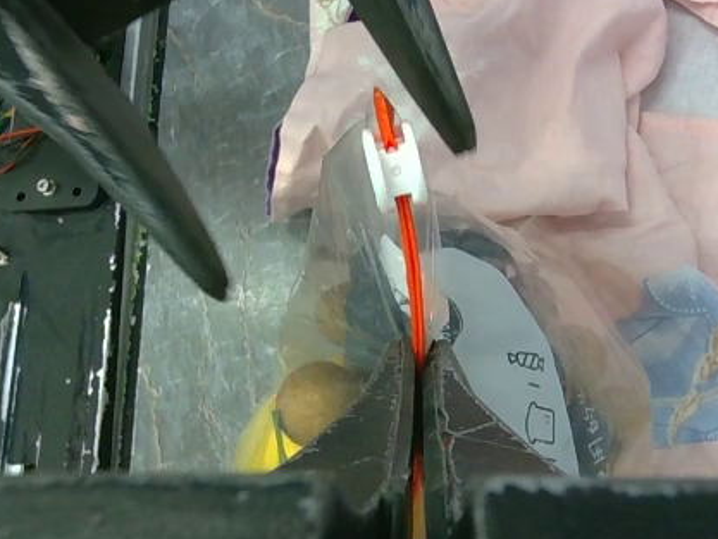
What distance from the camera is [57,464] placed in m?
0.409

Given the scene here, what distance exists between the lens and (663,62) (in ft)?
1.157

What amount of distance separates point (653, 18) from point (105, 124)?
0.305 meters

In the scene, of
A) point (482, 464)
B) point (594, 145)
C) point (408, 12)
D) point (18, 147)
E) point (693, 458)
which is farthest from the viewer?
point (18, 147)

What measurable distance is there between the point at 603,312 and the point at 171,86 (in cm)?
31.0

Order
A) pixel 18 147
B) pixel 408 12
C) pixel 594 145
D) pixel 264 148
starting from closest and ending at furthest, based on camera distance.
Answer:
pixel 408 12 < pixel 594 145 < pixel 264 148 < pixel 18 147

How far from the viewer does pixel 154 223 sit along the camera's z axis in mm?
132

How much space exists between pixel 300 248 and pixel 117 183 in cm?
27.1

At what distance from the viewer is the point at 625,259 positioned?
310 mm

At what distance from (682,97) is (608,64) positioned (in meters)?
0.050

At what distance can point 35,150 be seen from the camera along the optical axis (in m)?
0.458

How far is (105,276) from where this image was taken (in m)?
0.430

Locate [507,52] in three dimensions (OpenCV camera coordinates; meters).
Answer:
(0.074, -0.108, 0.329)

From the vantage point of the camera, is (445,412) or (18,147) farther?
(18,147)

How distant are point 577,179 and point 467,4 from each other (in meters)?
0.111

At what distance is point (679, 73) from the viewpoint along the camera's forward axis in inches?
13.74

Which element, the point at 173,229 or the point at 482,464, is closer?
the point at 482,464

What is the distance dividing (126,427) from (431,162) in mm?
234

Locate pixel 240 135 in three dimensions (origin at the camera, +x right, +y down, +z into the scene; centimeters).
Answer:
(-7.3, -8.4, 43.0)

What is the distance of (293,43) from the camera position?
1.427 feet

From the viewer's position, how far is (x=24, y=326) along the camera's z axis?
435mm

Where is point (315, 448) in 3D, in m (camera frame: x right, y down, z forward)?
(-0.005, 0.023, 0.088)

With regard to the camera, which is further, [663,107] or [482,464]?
[663,107]
